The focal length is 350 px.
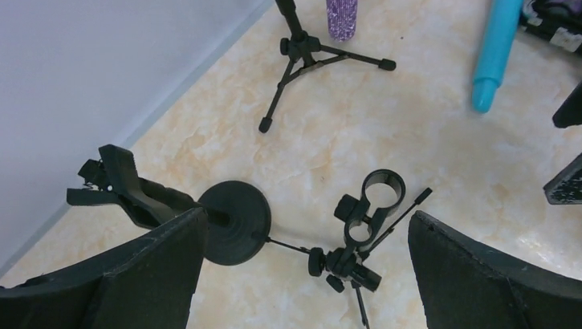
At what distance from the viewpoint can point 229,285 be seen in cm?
43.2

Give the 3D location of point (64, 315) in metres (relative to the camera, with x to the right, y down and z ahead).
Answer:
(-0.042, 0.028, 0.064)

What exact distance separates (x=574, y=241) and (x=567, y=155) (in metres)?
0.095

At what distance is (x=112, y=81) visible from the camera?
50.2 cm

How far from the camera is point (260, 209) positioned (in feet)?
1.435

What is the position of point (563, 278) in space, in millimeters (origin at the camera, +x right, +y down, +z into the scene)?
(63, 26, 76)

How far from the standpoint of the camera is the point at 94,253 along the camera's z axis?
19.91 inches

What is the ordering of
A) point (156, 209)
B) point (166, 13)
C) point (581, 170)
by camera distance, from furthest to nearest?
point (166, 13) → point (156, 209) → point (581, 170)

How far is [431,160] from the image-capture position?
1.337 ft

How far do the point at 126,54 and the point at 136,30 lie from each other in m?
0.037

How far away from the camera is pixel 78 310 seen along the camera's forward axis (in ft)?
0.224

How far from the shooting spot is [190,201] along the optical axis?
1.161 feet

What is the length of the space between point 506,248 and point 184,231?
0.359 m

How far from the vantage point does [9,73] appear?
1.347 ft

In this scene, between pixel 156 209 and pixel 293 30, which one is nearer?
pixel 156 209

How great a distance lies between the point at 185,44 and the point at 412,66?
33.8 centimetres

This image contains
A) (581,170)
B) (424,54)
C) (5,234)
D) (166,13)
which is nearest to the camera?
(581,170)

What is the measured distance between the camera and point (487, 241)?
36.2 cm

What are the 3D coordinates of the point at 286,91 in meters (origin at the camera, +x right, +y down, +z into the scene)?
(-0.006, -0.103, 0.497)

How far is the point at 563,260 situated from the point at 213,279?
39.4cm

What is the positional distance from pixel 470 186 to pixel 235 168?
29.7 cm

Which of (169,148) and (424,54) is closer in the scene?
(424,54)

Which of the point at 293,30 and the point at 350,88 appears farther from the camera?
the point at 350,88
